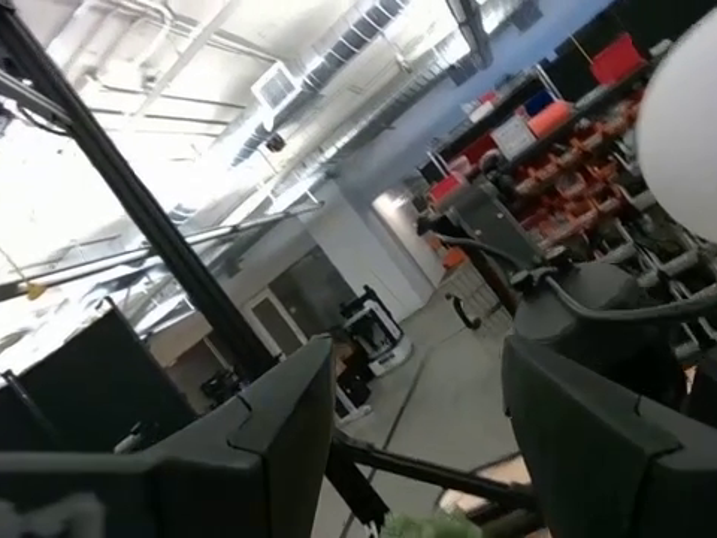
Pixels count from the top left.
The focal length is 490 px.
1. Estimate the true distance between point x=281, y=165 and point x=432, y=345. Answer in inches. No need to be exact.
100 in
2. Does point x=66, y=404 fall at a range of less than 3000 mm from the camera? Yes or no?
yes
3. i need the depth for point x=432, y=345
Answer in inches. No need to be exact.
207 in
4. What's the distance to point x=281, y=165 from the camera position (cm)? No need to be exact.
519 cm
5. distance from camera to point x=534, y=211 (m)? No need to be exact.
2.21 m
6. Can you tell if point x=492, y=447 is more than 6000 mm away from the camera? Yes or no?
no
